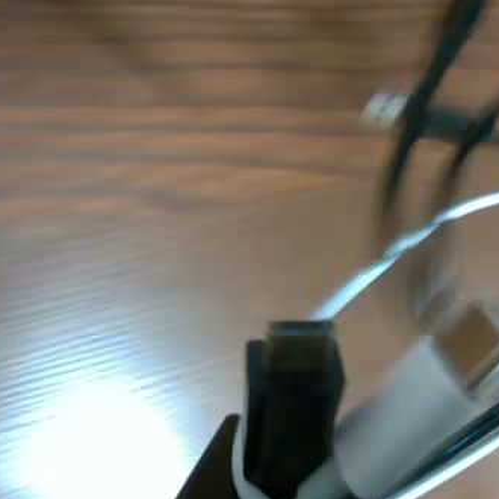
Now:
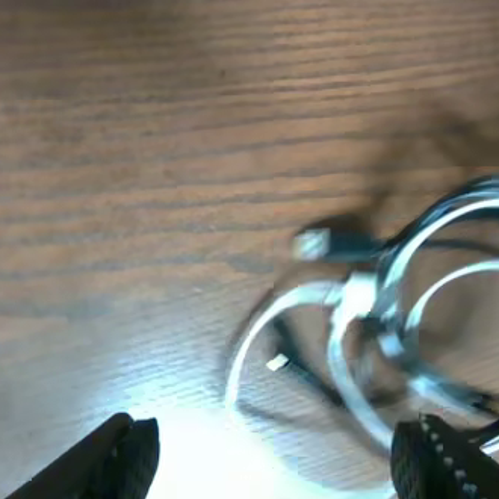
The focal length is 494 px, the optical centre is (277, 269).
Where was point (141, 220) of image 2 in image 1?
[39, 140]
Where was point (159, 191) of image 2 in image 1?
[61, 108]
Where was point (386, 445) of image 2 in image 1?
hidden
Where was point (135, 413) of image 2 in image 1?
[33, 362]
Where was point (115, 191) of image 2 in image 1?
[6, 103]
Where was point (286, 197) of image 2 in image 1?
[210, 127]
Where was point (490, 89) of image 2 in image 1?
[432, 29]
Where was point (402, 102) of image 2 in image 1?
[341, 31]
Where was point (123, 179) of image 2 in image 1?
[15, 89]
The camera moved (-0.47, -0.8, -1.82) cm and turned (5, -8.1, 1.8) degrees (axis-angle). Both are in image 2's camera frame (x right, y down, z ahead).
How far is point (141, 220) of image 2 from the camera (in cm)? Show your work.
Match in image 1: (39, 140)
Lens distortion: small
Corrected for the turn = (39, 140) rotated by (-5, 8.1, -1.8) degrees = (120, 197)
Parallax in y = 197 − 220 = -23 px
Pixels from centre = 197 − 269 = -72 px
Depth = (focal length × move down − pixels from centre × move ahead) / parallax = (494 × (-0.8) − (-72) × (-1.82)) / (-23) = (-395.2 − 131.04) / (-23) = -526.24 / (-23) = 22.9 cm
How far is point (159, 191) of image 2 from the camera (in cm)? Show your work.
Match in image 1: (61, 108)
Lens distortion: small
Corrected for the turn = (61, 108) rotated by (-5, 8.1, -1.8) degrees = (140, 166)
Parallax in y = 166 − 191 = -25 px
Pixels from centre = 166 − 269 = -103 px
Depth = (focal length × move down − pixels from centre × move ahead) / parallax = (494 × (-0.8) − (-103) × (-1.82)) / (-25) = (-395.2 − 187.46) / (-25) = -582.66 / (-25) = 23.3 cm
